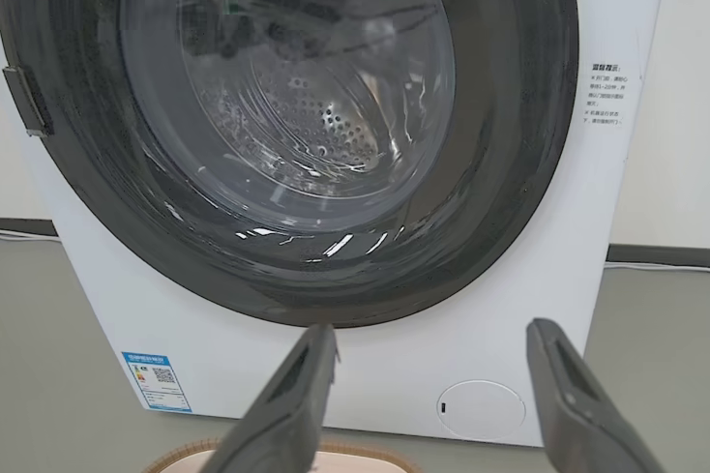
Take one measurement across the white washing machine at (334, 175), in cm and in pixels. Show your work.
Actual size ~ 58.1 cm
Endpoints: (37, 175), (621, 175)
Size in the image = 621 - 37 = 584 px
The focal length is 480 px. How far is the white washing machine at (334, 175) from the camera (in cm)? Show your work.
Distance from the camera = focal length * actual size / size in the image = 480 * 58.1 / 584 = 47.8 cm
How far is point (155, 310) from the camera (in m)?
0.587
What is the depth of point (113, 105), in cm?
44.1
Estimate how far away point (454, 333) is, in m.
0.537
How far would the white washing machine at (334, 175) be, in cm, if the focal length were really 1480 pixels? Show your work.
Distance from the camera = focal length * actual size / size in the image = 1480 * 58.1 / 584 = 147.2 cm
